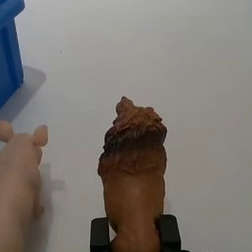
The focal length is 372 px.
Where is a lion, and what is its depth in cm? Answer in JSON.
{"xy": [133, 180], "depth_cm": 16.5}
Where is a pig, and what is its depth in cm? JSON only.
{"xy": [2, 199], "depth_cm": 16.9}
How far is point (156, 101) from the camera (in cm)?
30.3
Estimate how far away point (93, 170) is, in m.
0.250
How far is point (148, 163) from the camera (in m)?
0.167
